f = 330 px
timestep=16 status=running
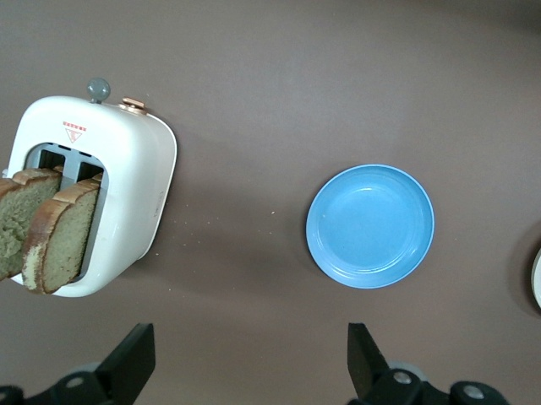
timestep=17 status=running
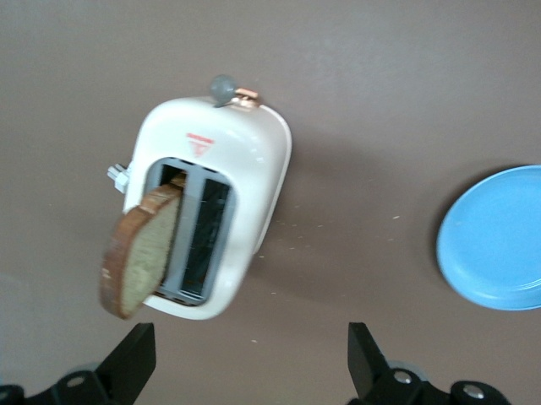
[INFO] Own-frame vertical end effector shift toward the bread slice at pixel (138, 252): Up.
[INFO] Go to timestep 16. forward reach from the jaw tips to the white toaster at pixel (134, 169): 20 centimeters.
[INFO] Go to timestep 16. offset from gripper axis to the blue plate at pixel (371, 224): Right 17 centimeters, up 0 centimeters.
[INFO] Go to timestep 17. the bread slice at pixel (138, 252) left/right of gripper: Left.
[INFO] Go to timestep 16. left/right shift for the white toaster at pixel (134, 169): Left 14 centimeters.
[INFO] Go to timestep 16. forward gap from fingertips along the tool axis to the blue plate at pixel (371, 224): 36 centimeters.
